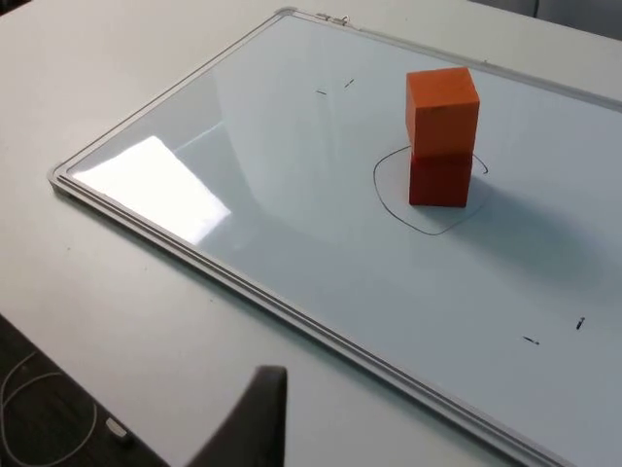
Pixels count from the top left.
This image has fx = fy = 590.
Of the spot at pixel x=533, y=98 and the spot at pixel x=447, y=297, the one nearer the lens is the spot at pixel x=447, y=297.
From the camera's viewpoint, the farther of the spot at pixel x=54, y=22 and the orange cube @ x=443, y=108 is the spot at pixel x=54, y=22.
The spot at pixel x=116, y=164 has a depth from the camera of 60.8 centimeters.
Between the spot at pixel x=295, y=33 and the spot at pixel x=546, y=165, the one more in the foreground is the spot at pixel x=546, y=165.
The camera sees the spot at pixel x=552, y=30 at a depth of 71.6 centimeters.
The Euclidean distance from the spot at pixel x=533, y=98 to the orange cube @ x=443, y=108 measures 21.5 centimeters.
The segment joining the spot at pixel x=116, y=164 and the spot at pixel x=447, y=297 has a length of 36.0 centimeters.
